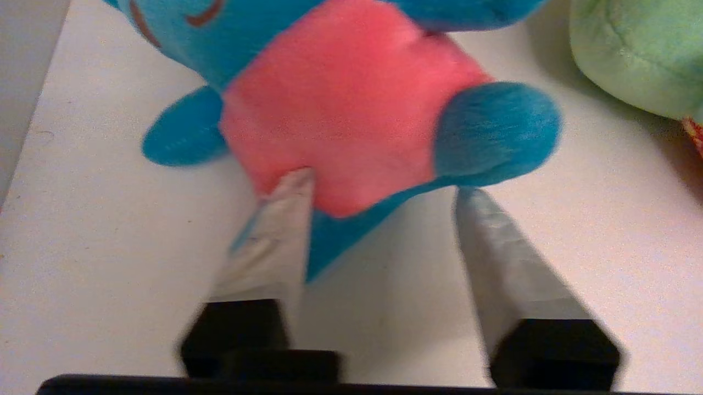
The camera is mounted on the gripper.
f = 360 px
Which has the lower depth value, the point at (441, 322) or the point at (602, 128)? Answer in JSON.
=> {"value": "point at (441, 322)"}
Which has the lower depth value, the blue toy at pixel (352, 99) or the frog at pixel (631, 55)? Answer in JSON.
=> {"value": "blue toy"}
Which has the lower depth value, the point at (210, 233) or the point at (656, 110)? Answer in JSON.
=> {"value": "point at (210, 233)"}
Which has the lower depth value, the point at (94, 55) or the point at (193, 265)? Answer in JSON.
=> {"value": "point at (193, 265)"}
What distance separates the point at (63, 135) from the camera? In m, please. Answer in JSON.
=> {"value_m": 0.157}
